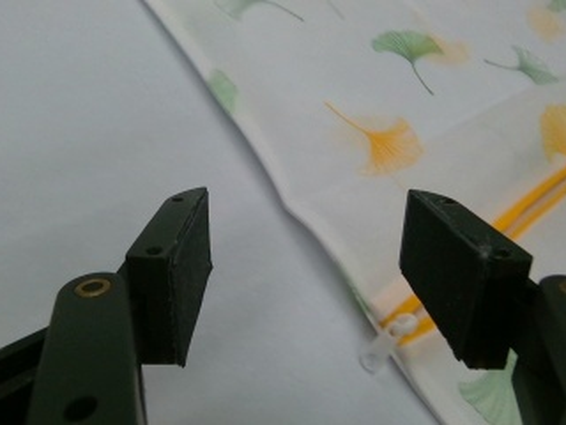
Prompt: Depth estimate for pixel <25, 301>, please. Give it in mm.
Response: ~141 mm

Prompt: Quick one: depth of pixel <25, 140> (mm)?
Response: ~172 mm

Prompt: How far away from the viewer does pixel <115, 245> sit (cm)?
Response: ~15.9 cm

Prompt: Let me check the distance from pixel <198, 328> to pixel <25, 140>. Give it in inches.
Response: ~4.6 in

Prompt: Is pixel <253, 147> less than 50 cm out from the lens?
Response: Yes

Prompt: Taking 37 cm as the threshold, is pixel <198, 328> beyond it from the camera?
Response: No

